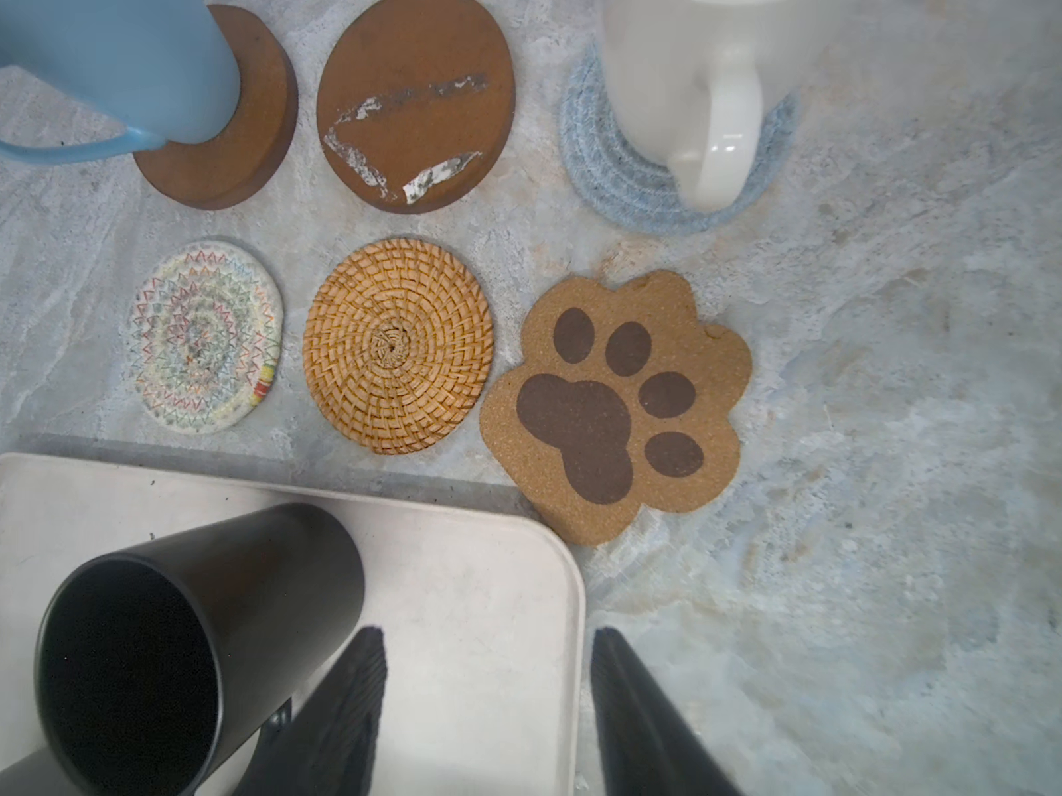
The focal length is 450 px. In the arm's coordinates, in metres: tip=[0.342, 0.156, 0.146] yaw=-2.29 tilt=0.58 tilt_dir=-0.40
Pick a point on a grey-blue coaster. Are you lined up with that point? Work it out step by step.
Grey-blue coaster: pixel (624, 184)
Going straight down, the gripper lands at: (534, 532)
Gap right in the picture ≈ 0.047 m
Gap up in the picture ≈ 0.156 m
Picture right, in the arm's axes = (cos(yaw), sin(yaw)) = (cos(-2.29), sin(-2.29)) = (-0.659, -0.752)
Picture up, in the arm's axes = (-sin(yaw), cos(yaw)) = (0.752, -0.659)
Move = gap right * picture right + gap up * picture up = 0.047 * (-0.659, -0.752) + 0.156 * (0.752, -0.659) = (0.086, -0.138) m
New position = tip + move = (0.342, 0.156) + (0.086, -0.138) = (0.428, 0.018) m
Length of the move = sqrt(0.086^2 + (-0.138)^2) = 0.163 m
Lined up (within 0.02 m)? 0.163 >= 0.02, so no
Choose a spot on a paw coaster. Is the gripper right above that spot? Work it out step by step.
Paw coaster: pixel (607, 429)
Going straight down, the gripper lands at: (534, 532)
Gap right in the picture ≈ 0.036 m
Gap up in the picture ≈ 0.046 m
Picture right, in the arm's axes = (cos(yaw), sin(yaw)) = (cos(-2.29), sin(-2.29)) = (-0.659, -0.752)
Picture up, in the arm's axes = (-sin(yaw), cos(yaw)) = (0.752, -0.659)
Move = gap right * picture right + gap up * picture up = 0.036 * (-0.659, -0.752) + 0.046 * (0.752, -0.659) = (0.011, -0.057) m
New position = tip + move = (0.342, 0.156) + (0.011, -0.057) = (0.353, 0.099) m
Length of the move = sqrt(0.011^2 + (-0.057)^2) = 0.058 m
Lined up (within 0.02 m)? 0.058 >= 0.02, so no
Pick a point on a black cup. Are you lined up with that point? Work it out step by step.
Black cup: pixel (235, 601)
Going straight down, the gripper lands at: (534, 532)
Gap right in the picture ≈ -0.098 m
Gap up in the picture ≈ -0.010 m
Picture right, in the arm's axes = (cos(yaw), sin(yaw)) = (cos(-2.29), sin(-2.29)) = (-0.659, -0.752)
Picture up, in the arm's axes = (-sin(yaw), cos(yaw)) = (0.752, -0.659)
Move = gap right * picture right + gap up * picture up = -0.098 * (-0.659, -0.752) + (-0.010) * (0.752, -0.659) = (0.057, 0.080) m
New position = tip + move = (0.342, 0.156) + (0.057, 0.080) = (0.399, 0.236) m
Length of the move = sqrt(0.057^2 + 0.080^2) = 0.098 m
Lined up (within 0.02 m)? 0.098 >= 0.02, so no
